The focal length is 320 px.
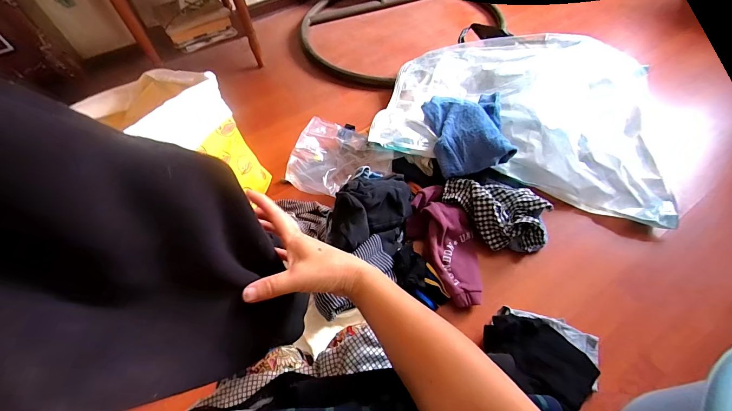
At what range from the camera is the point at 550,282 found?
0.920 meters

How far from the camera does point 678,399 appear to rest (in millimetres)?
487

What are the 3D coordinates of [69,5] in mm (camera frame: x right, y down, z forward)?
(-1240, -839, 1333)

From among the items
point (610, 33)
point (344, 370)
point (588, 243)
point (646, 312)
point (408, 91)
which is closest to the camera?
point (344, 370)

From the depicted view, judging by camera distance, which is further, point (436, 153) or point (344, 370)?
point (436, 153)

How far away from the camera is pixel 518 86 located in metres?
1.076

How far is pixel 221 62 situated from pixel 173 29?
26.4 centimetres

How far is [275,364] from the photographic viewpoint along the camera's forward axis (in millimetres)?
364

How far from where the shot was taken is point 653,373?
0.717 meters

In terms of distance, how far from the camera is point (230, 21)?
4.482 ft

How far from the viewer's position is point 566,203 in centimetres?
99.7

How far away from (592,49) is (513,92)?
41.1 cm

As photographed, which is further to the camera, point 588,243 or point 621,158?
point 621,158

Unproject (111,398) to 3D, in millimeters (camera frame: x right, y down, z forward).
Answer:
(-159, 121, 200)

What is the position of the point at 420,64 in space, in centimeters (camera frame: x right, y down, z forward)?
(23.0, -59.7, 134.9)

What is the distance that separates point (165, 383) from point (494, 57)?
1.444m

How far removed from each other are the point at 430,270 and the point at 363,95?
843mm

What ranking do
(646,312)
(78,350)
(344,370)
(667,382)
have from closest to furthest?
(78,350), (344,370), (667,382), (646,312)

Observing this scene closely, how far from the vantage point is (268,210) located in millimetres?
344

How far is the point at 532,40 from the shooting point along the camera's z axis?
1266 millimetres

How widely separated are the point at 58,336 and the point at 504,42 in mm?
1521

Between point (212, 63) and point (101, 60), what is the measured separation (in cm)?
50.5
